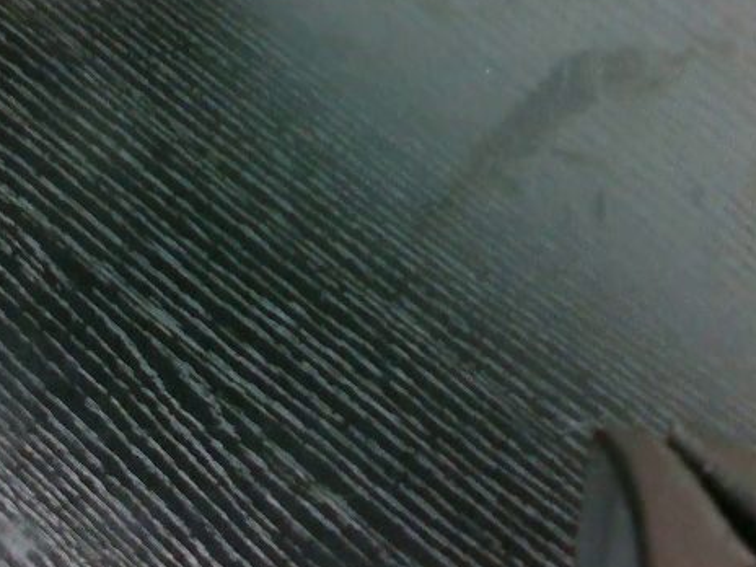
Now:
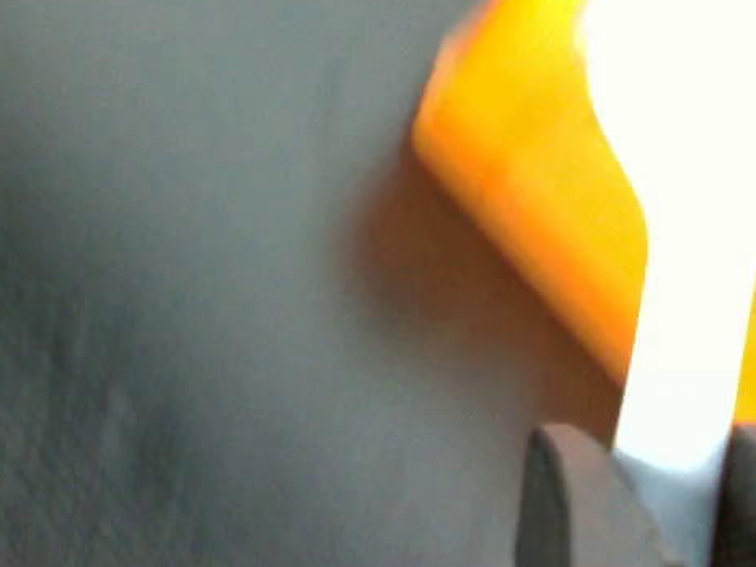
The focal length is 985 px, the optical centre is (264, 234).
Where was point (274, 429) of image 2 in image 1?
out of view
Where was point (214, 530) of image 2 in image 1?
out of view
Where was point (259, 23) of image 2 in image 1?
out of view
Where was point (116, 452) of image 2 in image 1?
out of view
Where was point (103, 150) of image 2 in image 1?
out of view
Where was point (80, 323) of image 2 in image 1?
out of view
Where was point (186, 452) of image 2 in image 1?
out of view
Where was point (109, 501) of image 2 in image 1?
out of view
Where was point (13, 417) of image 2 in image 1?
out of view
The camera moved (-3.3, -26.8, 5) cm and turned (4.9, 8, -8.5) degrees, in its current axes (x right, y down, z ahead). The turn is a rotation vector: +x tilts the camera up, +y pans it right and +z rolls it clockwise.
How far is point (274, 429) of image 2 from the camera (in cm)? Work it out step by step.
In image 1: out of view, so can't triangulate
Depth ≈ 30.4 cm
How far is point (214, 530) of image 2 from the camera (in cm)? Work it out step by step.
In image 1: out of view, so can't triangulate
Depth ≈ 29.4 cm
